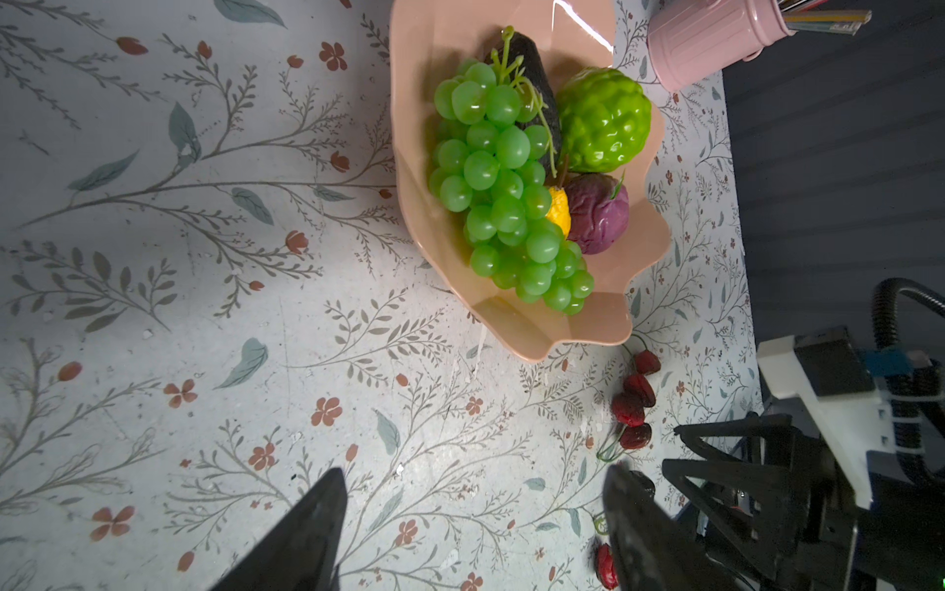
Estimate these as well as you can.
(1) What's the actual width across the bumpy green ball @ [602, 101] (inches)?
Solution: 2.4 inches.
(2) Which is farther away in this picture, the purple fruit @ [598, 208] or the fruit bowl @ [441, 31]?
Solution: The purple fruit.
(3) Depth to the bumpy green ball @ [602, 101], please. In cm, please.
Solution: 22.1 centimetres.
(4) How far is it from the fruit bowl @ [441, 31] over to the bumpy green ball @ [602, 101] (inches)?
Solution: 4.4 inches.
